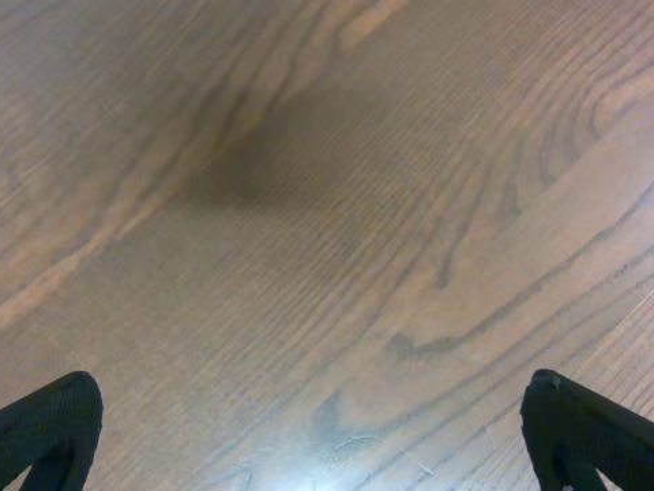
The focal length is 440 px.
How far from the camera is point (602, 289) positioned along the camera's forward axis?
1.034ft

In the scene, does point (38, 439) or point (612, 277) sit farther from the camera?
point (612, 277)

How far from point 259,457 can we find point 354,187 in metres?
0.196

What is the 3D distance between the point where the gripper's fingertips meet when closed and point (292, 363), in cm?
20.9

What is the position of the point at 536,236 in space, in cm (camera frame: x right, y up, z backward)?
(14.9, 0.6, -32.2)

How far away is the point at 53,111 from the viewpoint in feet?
1.090

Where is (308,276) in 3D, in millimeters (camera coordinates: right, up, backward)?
(-13, -21, -311)

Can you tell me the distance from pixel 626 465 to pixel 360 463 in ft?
0.809

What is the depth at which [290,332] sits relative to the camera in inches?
11.92

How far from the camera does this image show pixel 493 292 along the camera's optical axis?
1.025 feet

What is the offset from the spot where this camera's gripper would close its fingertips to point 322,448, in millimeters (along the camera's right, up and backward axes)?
(2, -97, -193)

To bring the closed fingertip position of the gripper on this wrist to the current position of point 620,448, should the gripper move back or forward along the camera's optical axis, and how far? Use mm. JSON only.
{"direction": "back", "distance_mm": 27}

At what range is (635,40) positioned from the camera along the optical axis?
357mm

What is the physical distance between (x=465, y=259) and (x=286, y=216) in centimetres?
13.0

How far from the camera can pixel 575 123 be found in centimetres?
34.1

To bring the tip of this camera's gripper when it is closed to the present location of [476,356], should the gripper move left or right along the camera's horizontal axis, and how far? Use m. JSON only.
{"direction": "right", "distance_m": 0.105}

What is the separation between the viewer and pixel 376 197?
32.5 cm

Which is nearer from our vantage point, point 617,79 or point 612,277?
point 612,277

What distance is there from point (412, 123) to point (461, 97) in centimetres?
4.4

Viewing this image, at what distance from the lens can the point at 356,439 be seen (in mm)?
290

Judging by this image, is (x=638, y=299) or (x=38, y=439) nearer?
(x=38, y=439)

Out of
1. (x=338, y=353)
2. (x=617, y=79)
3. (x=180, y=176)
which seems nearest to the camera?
(x=338, y=353)

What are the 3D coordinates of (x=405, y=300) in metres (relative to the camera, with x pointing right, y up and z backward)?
(0.054, -0.038, -0.309)

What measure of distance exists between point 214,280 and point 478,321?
0.185 m

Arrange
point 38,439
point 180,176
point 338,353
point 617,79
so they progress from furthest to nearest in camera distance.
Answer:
point 617,79
point 180,176
point 338,353
point 38,439

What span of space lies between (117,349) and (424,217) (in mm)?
234

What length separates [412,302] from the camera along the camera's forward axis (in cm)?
31.0
